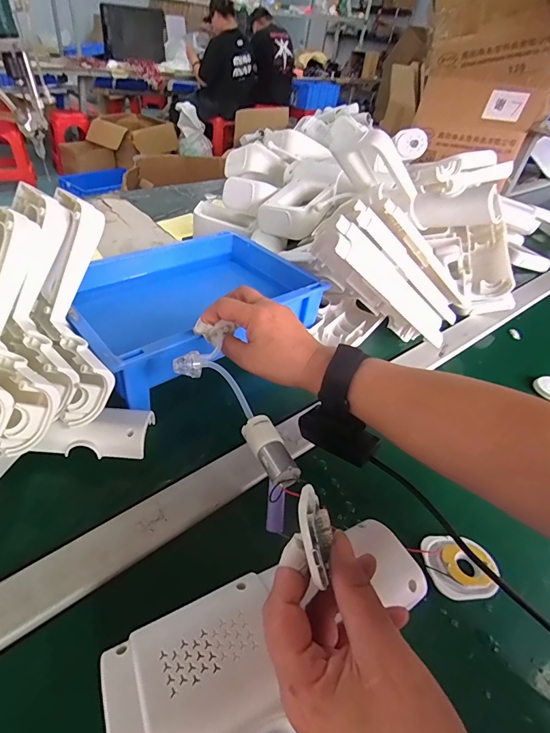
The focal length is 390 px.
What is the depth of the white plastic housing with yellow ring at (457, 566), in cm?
32.3
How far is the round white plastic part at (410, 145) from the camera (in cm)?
78.3
